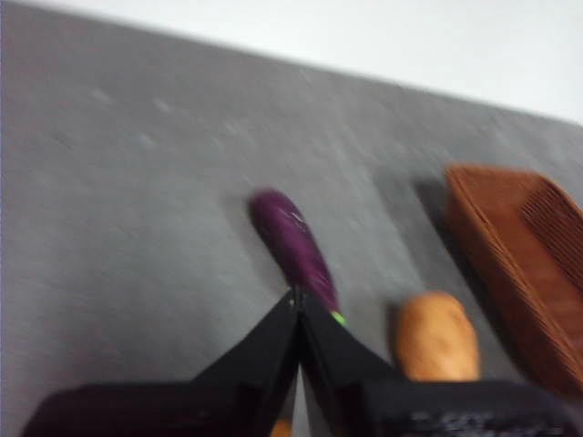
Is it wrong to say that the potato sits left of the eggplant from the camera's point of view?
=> yes
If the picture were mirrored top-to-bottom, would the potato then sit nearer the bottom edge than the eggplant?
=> no
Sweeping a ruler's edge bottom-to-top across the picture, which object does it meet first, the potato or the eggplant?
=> the potato
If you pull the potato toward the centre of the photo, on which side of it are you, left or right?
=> left
